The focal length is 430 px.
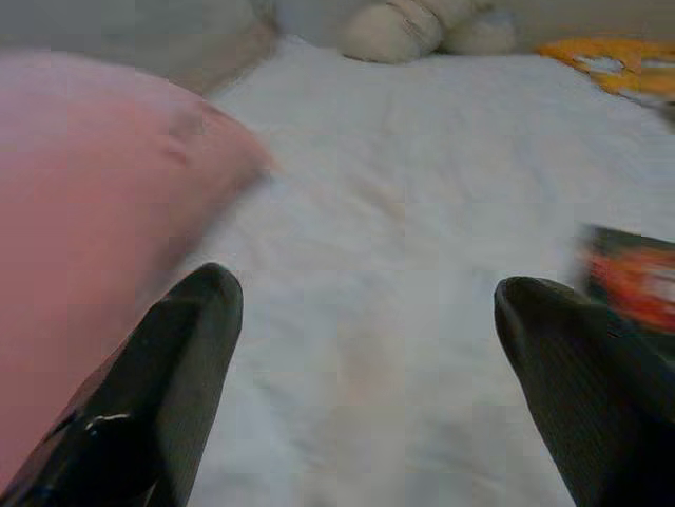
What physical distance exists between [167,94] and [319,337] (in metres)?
0.23

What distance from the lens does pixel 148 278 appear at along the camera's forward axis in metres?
0.27

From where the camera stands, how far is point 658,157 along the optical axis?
0.55 meters

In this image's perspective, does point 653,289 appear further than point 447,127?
No

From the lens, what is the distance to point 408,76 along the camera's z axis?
86.1cm

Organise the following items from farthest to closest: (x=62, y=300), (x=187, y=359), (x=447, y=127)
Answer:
(x=447, y=127) > (x=62, y=300) > (x=187, y=359)

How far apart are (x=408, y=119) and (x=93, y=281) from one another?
52.9cm

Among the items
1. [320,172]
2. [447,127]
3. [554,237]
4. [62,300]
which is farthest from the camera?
[447,127]

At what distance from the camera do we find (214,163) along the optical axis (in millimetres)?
362

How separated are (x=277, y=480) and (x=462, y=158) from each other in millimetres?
424

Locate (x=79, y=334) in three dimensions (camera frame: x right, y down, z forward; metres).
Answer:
(-0.130, 0.042, 0.215)

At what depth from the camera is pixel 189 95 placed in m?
0.37

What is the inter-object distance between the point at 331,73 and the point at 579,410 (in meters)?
0.88

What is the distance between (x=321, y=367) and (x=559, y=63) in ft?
3.35

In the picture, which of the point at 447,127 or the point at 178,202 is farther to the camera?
the point at 447,127

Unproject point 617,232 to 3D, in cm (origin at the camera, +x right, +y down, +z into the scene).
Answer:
(25.3, -1.6, 38.2)

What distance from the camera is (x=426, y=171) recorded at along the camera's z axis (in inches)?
19.39

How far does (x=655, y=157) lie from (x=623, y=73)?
1.646 ft

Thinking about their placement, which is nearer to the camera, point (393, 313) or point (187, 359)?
point (187, 359)

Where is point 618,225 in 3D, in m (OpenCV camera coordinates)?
(0.266, -0.024, 0.400)

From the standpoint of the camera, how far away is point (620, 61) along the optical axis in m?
1.00

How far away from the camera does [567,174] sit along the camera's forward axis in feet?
1.63

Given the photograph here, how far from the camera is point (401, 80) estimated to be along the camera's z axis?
838 mm
